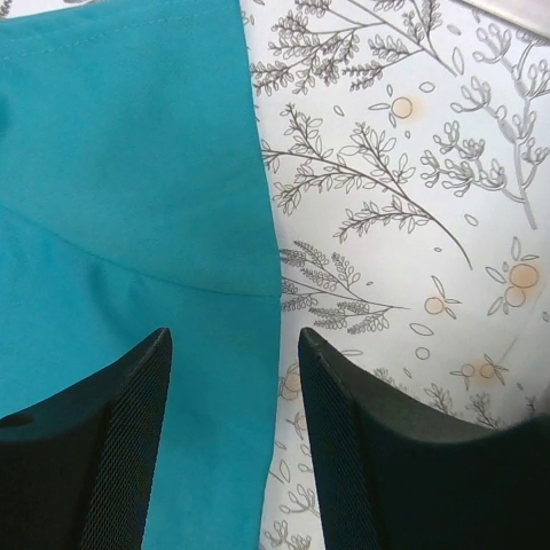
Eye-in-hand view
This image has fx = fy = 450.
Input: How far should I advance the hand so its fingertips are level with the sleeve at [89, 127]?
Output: 9.9 centimeters
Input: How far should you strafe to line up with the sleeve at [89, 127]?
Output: left by 6.5 centimeters
